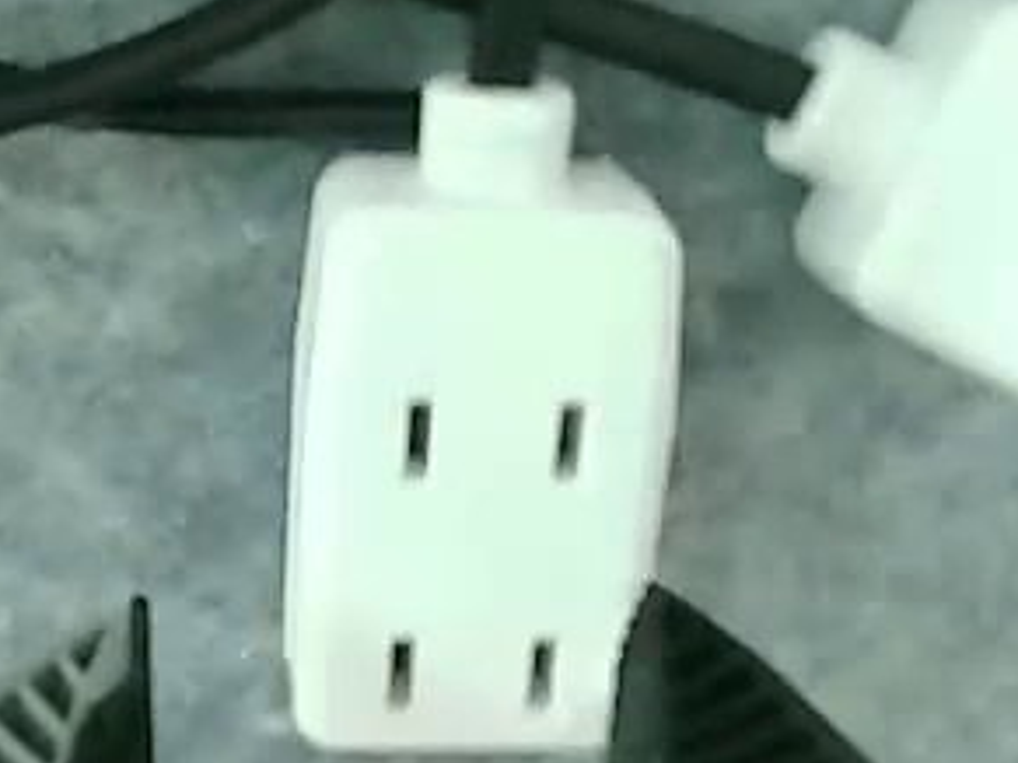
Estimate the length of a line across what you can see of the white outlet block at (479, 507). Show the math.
Physical size ≈ 5.6 cm
Edge pixels: (468, 750), (499, 89)
Size in pixels = √((499 - 468)² + (750 - 89)²) = 662 px
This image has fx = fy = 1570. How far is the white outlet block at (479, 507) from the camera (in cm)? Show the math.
Distance from the camera = focal length · physical size / size in pixels = 1570 · 5.6 / 662 = 13.3 cm
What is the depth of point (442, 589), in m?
0.13
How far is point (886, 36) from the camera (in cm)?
13.8
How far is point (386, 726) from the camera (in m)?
0.14
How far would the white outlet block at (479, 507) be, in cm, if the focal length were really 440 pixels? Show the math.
Distance from the camera = focal length · physical size / size in pixels = 440 · 5.6 / 662 = 3.7 cm
